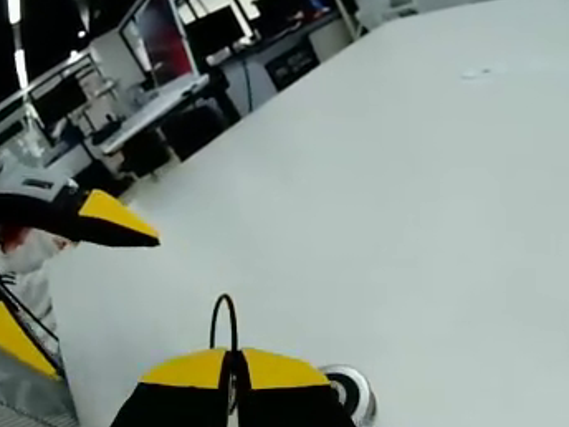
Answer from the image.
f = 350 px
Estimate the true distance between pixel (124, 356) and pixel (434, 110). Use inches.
15.9in or so.
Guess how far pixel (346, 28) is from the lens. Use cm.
It's about 214.9cm away.
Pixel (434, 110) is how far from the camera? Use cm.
That's 37.1cm.
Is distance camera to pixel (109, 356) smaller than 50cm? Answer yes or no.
Yes.
